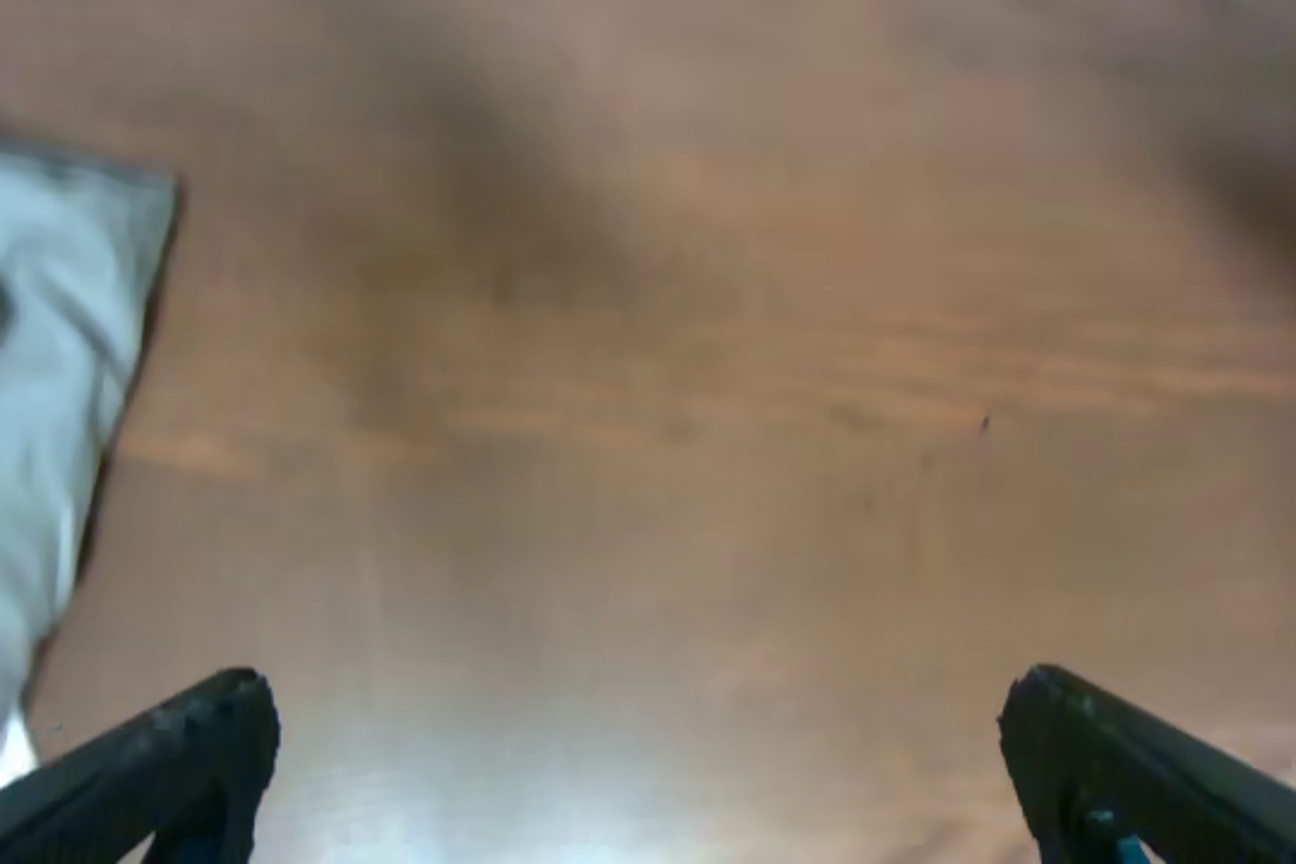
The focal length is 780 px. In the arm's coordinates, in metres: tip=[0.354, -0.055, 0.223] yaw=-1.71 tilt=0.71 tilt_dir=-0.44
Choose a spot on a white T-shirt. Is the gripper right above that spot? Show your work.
White T-shirt: at (3, 457)
Spot straight below the gripper: (498, 635)
Error right in the picture ≈ -0.162 m
Error up in the picture ≈ 0.056 m
Picture right, in the arm's axes = (cos(yaw), sin(yaw)) = (cos(-1.71), sin(-1.71)) = (-0.139, -0.990)
Picture up, in the arm's axes = (-sin(yaw), cos(yaw)) = (0.990, -0.139)
Move = error right × picture right + error up × picture up = -0.162 × (-0.139, -0.990) + 0.056 × (0.990, -0.139) = (0.078, 0.153) m
New position = tip + move = (0.354, -0.055) + (0.078, 0.153) = (0.432, 0.098) m
Distance to move = √(0.078² + 0.153²) = 0.172 m
Lined up (within 0.02 m)? 0.172 ≥ 0.02, so no
